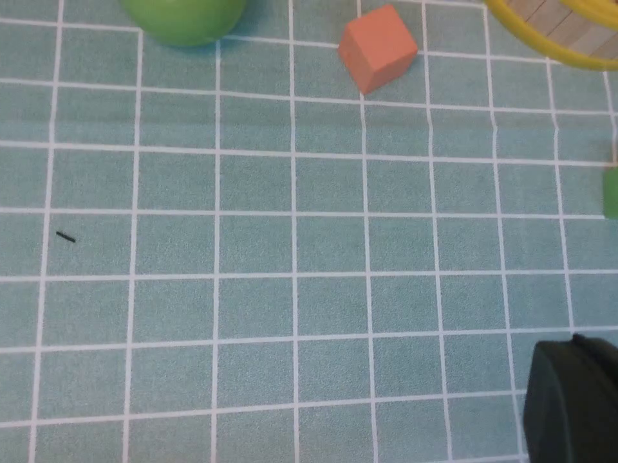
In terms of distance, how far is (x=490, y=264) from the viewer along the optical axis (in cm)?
38.5

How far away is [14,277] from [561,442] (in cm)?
32.6

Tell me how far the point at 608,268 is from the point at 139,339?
0.315 m

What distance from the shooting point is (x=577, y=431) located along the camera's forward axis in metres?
0.086

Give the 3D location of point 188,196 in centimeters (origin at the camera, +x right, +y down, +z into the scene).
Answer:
(-7.4, -2.2, 36.5)

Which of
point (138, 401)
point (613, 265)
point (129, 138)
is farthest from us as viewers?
point (613, 265)

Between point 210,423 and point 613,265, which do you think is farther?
point 613,265

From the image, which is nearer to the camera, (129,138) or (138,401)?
(138,401)

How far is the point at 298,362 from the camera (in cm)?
35.5

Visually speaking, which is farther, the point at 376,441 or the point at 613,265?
the point at 613,265

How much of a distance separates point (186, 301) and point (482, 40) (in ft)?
0.900

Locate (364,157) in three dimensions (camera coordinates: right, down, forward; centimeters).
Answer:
(3.7, -4.9, 38.6)

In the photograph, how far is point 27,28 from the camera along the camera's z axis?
36.9cm

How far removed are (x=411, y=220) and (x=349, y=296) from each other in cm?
6.6

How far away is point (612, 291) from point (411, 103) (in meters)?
0.192

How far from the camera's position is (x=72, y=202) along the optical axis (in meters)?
0.354

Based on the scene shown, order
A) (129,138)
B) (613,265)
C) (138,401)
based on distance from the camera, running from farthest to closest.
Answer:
(613,265) → (129,138) → (138,401)

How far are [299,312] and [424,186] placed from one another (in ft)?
0.393

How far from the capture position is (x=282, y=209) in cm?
37.2

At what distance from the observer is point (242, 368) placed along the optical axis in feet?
1.148

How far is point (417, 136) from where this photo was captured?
394 mm

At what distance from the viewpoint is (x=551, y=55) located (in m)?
0.417

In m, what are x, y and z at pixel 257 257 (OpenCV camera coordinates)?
(-0.032, 0.016, 0.364)
